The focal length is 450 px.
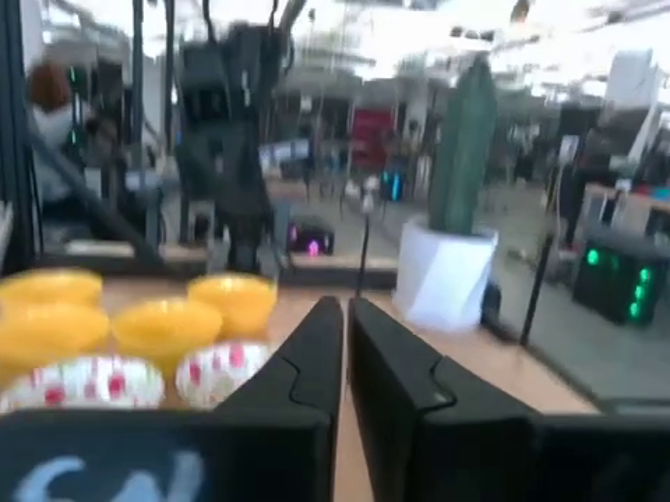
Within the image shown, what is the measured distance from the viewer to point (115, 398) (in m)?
0.43

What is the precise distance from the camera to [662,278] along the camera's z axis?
314.4 cm

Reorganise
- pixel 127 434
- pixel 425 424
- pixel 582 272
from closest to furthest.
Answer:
pixel 127 434, pixel 425 424, pixel 582 272

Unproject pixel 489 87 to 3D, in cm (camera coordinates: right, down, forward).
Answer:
(19.7, -21.1, 60.4)

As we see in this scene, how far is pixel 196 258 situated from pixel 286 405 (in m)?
0.77

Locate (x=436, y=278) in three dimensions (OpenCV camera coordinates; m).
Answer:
(0.143, 0.039, 0.670)

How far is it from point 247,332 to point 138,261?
296mm

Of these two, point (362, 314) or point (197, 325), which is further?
point (197, 325)

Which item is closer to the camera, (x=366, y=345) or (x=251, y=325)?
(x=366, y=345)

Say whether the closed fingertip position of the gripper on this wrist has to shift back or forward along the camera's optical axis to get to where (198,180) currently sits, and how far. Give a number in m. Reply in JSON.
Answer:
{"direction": "forward", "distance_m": 0.297}

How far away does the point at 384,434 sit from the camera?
8.0cm

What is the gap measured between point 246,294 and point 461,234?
31.2 cm

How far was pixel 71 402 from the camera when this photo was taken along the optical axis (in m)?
0.41

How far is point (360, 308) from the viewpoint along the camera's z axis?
101 millimetres

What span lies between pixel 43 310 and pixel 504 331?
62.1cm

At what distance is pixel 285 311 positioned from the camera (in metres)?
0.68

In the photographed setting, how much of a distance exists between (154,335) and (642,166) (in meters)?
4.07

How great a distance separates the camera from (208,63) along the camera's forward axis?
0.42 metres

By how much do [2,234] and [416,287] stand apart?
2.181ft

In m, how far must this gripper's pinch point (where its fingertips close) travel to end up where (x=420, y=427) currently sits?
0.05

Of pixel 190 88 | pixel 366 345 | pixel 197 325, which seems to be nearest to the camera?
pixel 366 345

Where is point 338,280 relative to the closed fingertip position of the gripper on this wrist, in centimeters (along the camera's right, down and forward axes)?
(0.2, 3.5, 71.8)

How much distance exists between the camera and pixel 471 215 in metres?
0.65

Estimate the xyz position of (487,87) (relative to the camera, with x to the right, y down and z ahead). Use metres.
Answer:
(0.195, -0.211, 0.603)

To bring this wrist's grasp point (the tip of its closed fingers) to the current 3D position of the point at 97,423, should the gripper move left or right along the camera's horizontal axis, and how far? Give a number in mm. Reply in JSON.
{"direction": "left", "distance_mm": 20}

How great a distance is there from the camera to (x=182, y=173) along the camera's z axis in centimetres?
40.7
